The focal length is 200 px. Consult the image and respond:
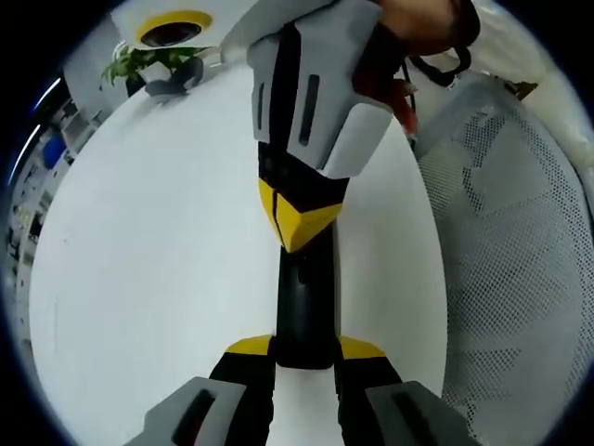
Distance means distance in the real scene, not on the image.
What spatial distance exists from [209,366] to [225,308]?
0.051 meters

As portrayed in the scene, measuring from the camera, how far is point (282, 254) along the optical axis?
0.460 ft

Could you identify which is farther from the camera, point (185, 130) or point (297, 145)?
point (185, 130)

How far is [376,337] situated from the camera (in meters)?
0.124

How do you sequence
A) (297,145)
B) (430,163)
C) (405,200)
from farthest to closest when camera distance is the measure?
(430,163), (405,200), (297,145)

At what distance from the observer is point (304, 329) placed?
0.116 meters

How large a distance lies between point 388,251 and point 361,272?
0.030 metres

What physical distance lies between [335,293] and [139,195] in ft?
0.844

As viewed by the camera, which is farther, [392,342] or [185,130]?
[185,130]

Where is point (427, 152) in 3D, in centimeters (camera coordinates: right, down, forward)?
(15.9, -11.2, 20.5)

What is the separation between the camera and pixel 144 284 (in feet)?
0.448

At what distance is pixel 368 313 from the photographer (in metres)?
0.132

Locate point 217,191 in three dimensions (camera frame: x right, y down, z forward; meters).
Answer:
(-0.088, -0.046, 0.178)

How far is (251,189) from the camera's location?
178 millimetres

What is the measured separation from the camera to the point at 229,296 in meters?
0.137

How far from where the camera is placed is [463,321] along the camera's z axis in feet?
0.443

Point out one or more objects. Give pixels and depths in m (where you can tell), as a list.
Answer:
- white table (148, 279): 0.139 m
- slim black remote control (305, 307): 0.122 m
- potted plant (139, 60)

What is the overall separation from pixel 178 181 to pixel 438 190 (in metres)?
0.303
